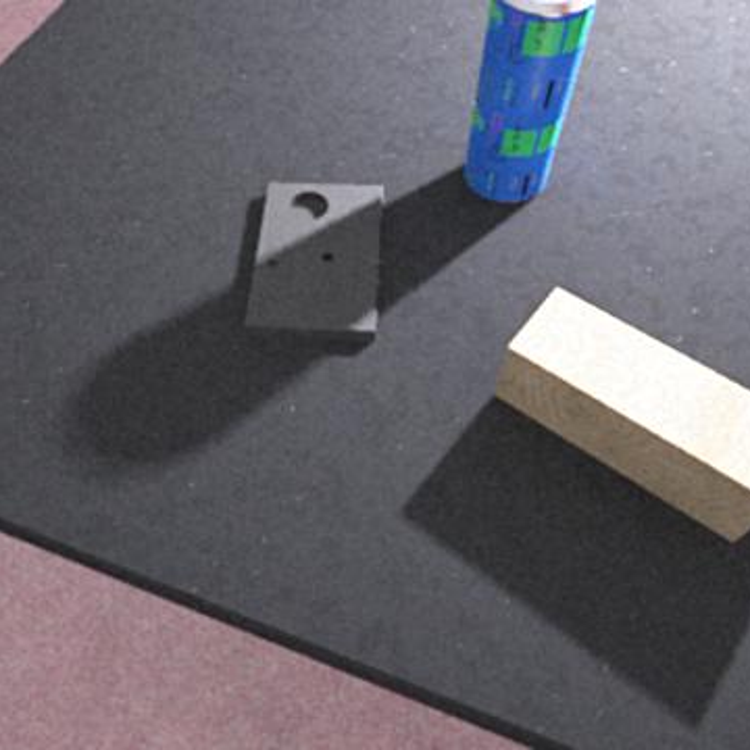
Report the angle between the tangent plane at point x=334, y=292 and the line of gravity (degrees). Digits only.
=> 90
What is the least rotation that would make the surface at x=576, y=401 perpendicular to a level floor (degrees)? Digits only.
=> 1
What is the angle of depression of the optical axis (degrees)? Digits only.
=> 57
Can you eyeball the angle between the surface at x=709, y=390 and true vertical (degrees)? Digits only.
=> 90
